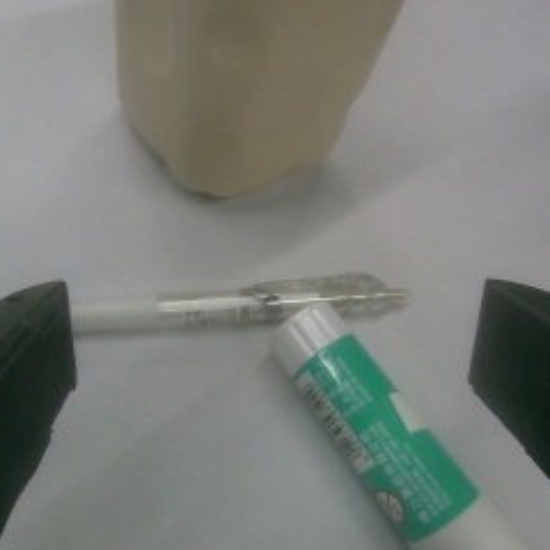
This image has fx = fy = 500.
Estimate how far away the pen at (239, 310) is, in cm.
17.6
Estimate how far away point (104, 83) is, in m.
0.238
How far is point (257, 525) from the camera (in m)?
0.146
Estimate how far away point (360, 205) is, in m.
0.224
